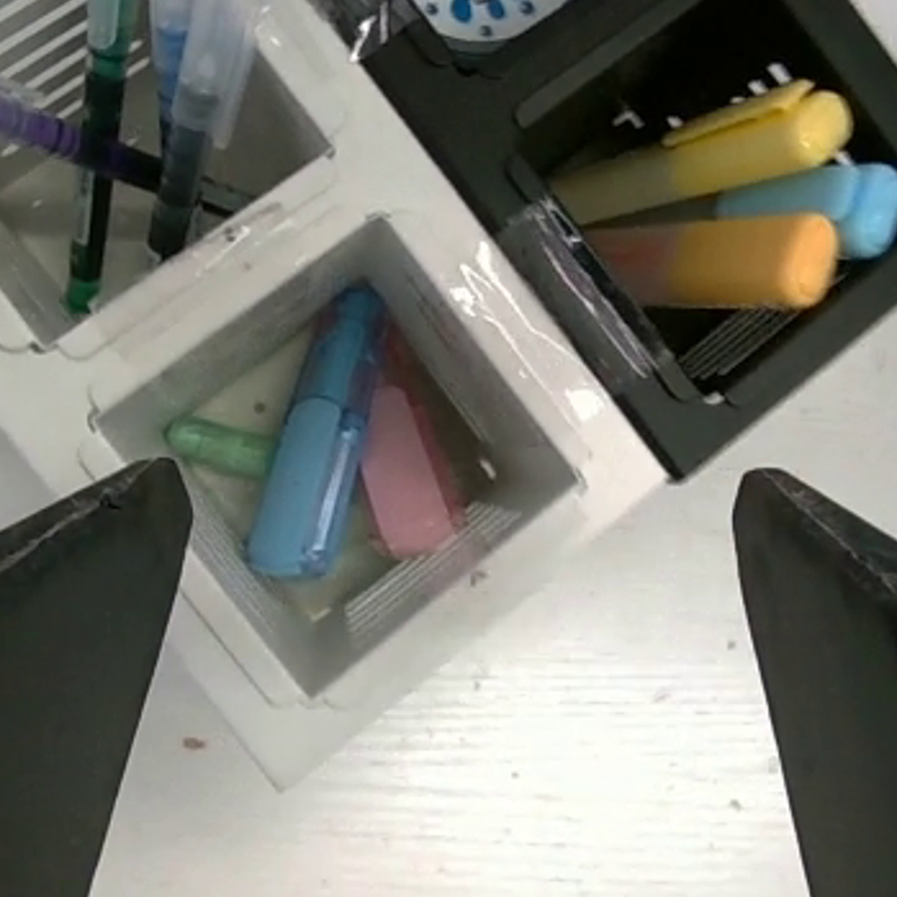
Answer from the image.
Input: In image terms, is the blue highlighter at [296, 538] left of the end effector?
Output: Yes
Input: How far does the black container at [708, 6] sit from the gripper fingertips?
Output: Something like 6.1 in.
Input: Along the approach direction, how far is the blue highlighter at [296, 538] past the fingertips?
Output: Looks like 2.1 in.
